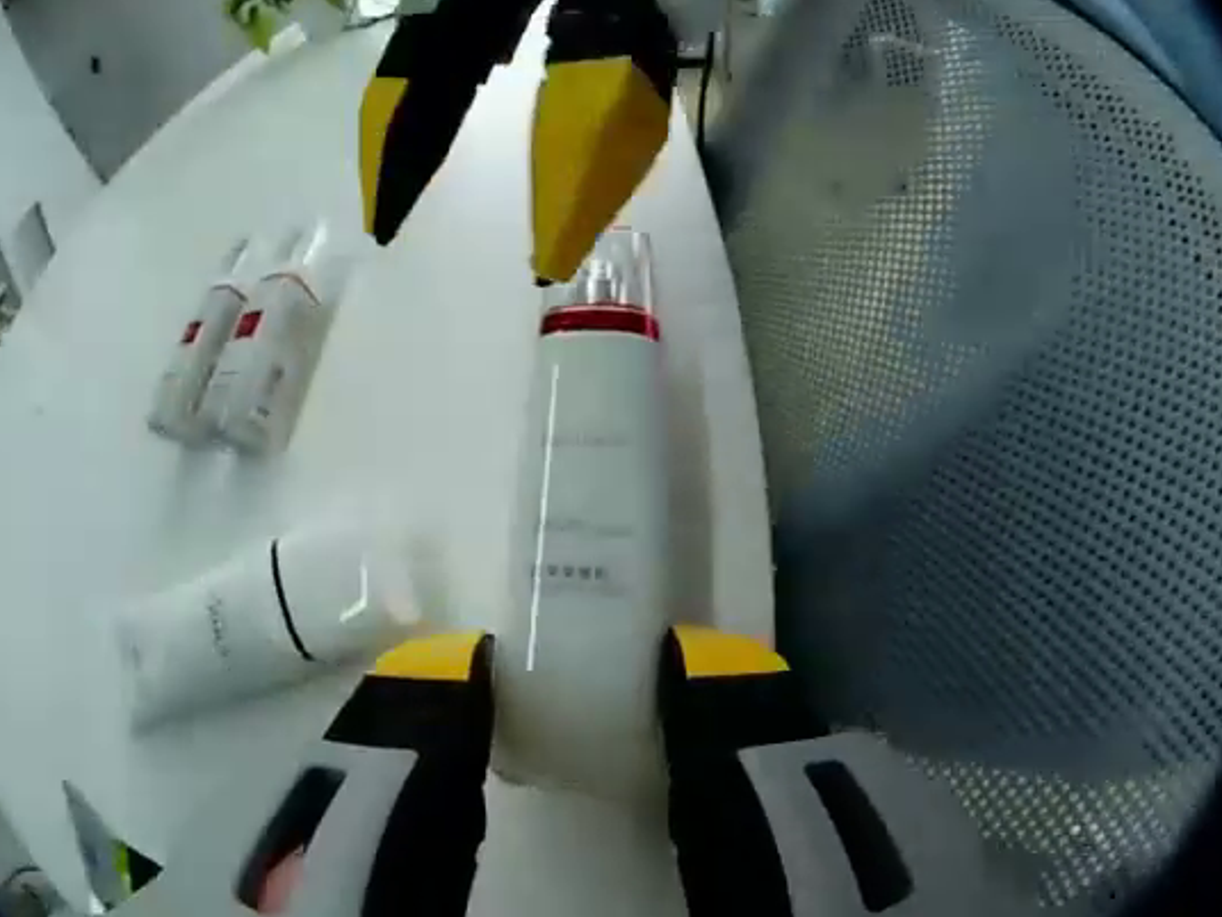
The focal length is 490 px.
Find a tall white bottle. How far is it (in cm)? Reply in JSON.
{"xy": [587, 619], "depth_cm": 9.4}
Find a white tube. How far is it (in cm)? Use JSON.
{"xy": [313, 598], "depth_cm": 11.8}
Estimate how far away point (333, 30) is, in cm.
65.4
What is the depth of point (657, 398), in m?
0.130
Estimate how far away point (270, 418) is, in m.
0.177
